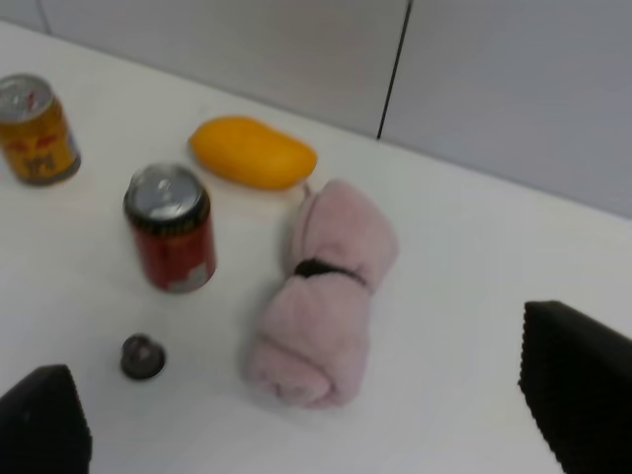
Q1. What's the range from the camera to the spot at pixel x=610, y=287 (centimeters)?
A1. 57.8cm.

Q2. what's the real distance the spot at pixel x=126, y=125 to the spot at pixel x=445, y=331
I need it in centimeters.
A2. 37.8cm.

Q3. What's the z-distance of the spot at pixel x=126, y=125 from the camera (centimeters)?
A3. 62.3cm.

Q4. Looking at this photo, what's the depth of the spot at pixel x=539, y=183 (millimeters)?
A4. 633mm.

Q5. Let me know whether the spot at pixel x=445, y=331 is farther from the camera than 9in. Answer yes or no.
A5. Yes.

